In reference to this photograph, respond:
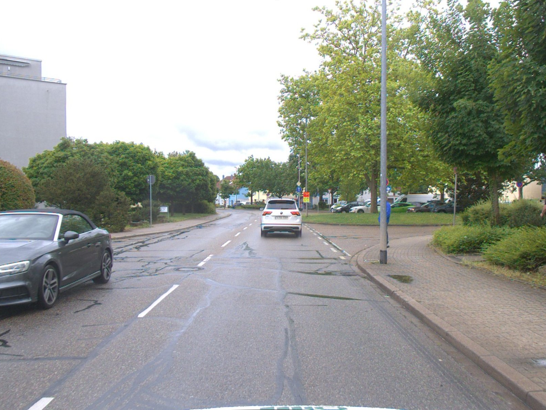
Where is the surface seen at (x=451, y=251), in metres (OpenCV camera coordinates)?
(4.86, 1.21, 14.96)

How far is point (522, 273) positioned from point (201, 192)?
42593 mm

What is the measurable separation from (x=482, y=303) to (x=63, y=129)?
44674 millimetres

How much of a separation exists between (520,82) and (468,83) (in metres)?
6.57

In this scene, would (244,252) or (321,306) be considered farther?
(244,252)

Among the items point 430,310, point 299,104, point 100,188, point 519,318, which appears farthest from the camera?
point 299,104

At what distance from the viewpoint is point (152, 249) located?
18119 mm

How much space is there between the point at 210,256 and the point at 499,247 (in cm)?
761

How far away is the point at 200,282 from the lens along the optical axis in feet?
34.8

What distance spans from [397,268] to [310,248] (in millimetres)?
6131

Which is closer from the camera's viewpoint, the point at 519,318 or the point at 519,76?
the point at 519,318

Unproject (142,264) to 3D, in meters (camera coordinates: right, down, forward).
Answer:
(-3.24, 1.40, 13.69)

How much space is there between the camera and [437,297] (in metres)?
8.70

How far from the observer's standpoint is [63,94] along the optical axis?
46.7 meters

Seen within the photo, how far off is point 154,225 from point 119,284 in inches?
962

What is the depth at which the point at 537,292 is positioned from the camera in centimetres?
851

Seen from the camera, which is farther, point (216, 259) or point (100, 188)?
point (100, 188)

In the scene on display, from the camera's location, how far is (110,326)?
678 cm

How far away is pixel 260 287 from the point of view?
9.84 m

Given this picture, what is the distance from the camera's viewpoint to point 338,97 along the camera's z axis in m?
40.2

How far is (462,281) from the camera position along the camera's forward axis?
32.9ft

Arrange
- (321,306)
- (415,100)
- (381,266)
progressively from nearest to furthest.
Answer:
1. (321,306)
2. (381,266)
3. (415,100)

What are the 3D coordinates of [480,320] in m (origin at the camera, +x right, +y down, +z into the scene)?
(2.54, 1.35, 6.74)
